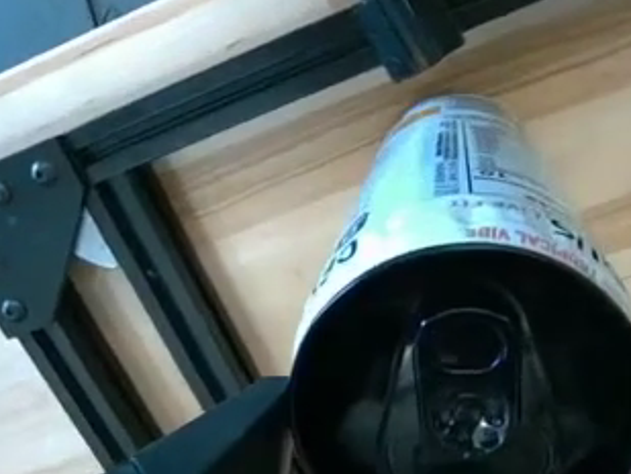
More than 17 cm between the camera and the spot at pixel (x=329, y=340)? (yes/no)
No
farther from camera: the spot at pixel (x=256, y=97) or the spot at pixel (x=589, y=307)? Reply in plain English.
Comparing the spot at pixel (x=256, y=97) with the spot at pixel (x=589, y=307), the object at greater depth is the spot at pixel (x=256, y=97).
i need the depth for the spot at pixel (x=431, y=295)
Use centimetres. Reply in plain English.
From where the picture was taken, the spot at pixel (x=431, y=295) is about 9.7 cm away.
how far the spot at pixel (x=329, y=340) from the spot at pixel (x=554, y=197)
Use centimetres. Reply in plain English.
Straight-line distance, the spot at pixel (x=329, y=340) to the spot at pixel (x=554, y=197): 5.1 cm.
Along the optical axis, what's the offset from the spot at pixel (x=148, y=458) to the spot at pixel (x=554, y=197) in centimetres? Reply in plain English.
The spot at pixel (x=554, y=197) is more remote from the camera than the spot at pixel (x=148, y=458) by 4.2 cm.
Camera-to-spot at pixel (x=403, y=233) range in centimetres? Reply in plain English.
The range from the camera to the spot at pixel (x=403, y=233) is 9.8 cm.
